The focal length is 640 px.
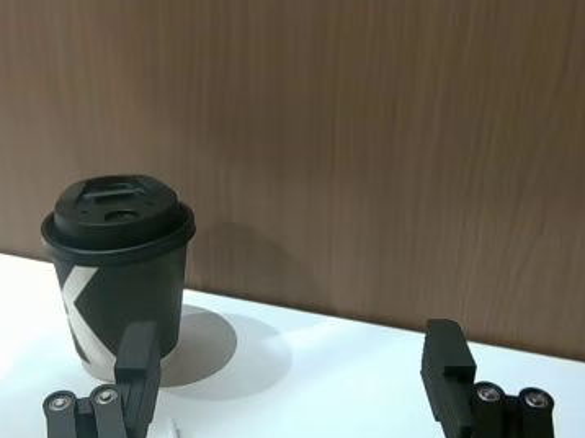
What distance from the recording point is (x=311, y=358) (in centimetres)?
42.4

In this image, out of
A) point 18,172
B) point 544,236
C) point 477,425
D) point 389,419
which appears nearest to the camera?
point 477,425

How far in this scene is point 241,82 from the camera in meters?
0.424

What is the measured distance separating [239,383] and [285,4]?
0.776 feet

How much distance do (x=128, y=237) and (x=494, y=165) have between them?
22.3 centimetres

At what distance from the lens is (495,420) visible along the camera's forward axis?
14.9 cm

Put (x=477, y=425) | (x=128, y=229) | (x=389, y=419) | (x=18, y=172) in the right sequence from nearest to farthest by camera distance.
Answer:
1. (x=477, y=425)
2. (x=128, y=229)
3. (x=389, y=419)
4. (x=18, y=172)

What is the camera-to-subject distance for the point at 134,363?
157 mm

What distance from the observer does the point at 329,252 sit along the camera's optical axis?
457 mm

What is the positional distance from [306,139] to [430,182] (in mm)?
85

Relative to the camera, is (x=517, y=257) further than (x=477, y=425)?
Yes

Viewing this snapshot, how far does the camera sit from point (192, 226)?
1.228 ft

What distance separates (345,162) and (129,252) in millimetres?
159

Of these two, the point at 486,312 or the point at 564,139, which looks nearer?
the point at 564,139

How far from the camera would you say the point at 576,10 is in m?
0.354

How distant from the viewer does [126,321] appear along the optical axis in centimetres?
36.9

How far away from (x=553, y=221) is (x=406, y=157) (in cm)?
9.7

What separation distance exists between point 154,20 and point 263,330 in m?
0.226

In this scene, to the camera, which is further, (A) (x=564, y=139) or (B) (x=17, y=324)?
(B) (x=17, y=324)

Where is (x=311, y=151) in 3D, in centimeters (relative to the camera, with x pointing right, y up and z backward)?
(1.2, 4.6, -43.0)

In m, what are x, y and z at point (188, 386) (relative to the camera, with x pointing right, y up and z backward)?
(-0.064, -0.102, -0.393)

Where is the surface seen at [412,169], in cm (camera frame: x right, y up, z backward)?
(7.6, 3.2, -41.5)

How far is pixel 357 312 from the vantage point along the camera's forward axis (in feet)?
1.544
